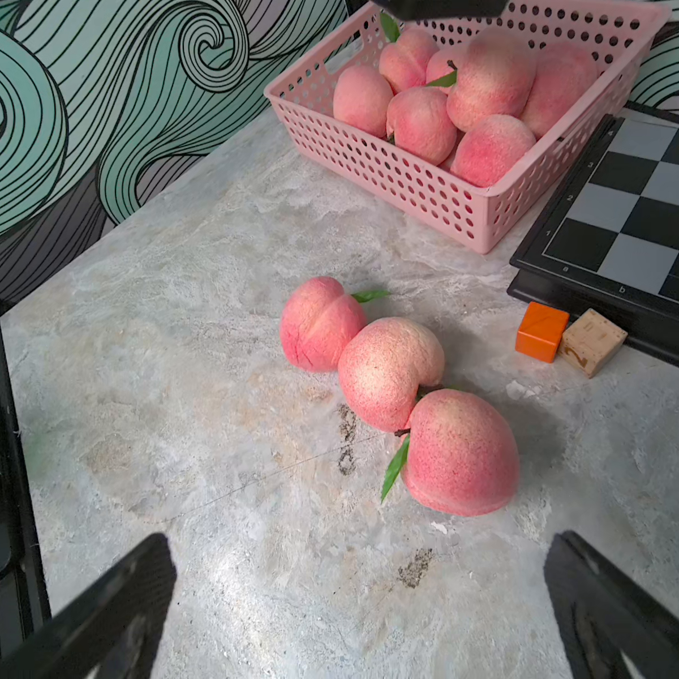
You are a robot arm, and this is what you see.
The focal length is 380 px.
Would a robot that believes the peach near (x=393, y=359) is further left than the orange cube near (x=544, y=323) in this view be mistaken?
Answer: no
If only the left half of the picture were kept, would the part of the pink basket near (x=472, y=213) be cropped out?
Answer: yes
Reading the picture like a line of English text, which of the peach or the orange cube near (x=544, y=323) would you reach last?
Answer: the orange cube
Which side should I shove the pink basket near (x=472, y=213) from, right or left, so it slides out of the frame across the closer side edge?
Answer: left
